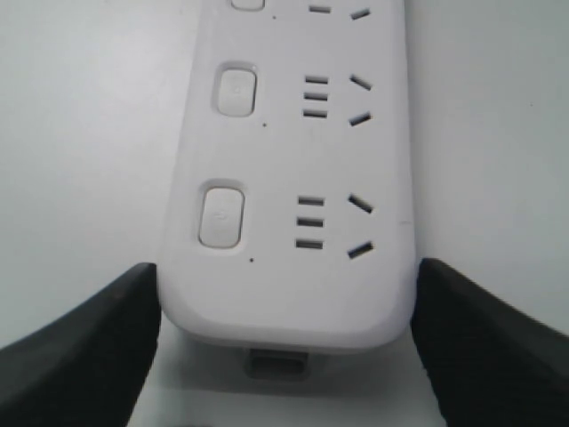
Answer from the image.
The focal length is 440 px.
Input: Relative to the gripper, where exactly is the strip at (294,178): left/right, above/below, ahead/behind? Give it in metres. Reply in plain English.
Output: To touch the strip at (294,178), the robot must shift its gripper 0.001 m to the right, 0.036 m up and 0.005 m forward.
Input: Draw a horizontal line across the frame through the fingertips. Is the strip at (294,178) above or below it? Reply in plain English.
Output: In the frame, the strip at (294,178) is above the fingertips.
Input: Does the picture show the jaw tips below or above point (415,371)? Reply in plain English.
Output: The jaw tips appear above point (415,371) in the picture.
